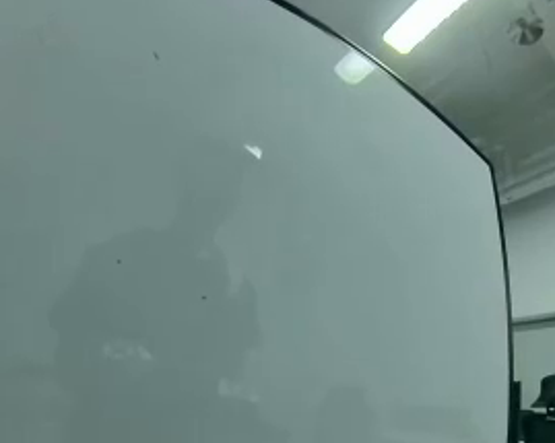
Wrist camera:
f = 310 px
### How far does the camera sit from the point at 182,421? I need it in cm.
About 20.7cm.

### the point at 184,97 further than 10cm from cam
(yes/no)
yes

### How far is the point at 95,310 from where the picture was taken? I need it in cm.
Looks like 21.6cm.

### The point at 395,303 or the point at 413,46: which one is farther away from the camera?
the point at 413,46

